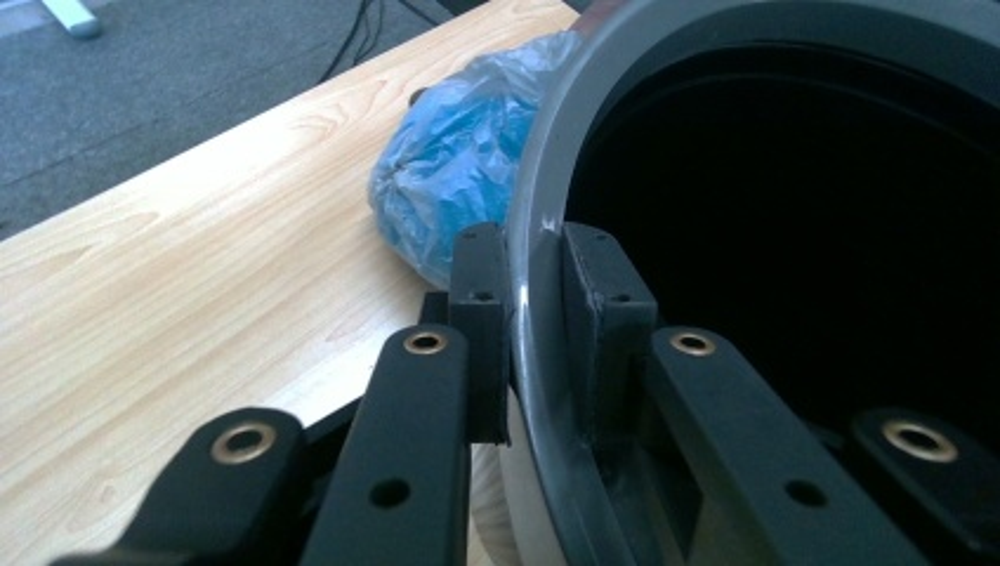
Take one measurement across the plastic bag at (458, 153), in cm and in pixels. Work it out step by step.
Physical size: about 16.1 cm
Edge pixels: (405, 261), (511, 50)
Apparent size = sqrt((511 - 405)^2 + (261 - 50)^2) = 236 px
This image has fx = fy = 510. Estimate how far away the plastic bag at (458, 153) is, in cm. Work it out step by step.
Distance = focal length * physical size / apparent size = 510 * 16.1 / 236 = 34.8 cm
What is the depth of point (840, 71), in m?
0.186
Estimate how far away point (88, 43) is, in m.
1.238
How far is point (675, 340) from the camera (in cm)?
7.7
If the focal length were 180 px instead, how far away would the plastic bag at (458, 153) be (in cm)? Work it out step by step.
Distance = focal length * physical size / apparent size = 180 * 16.1 / 236 = 12.3 cm
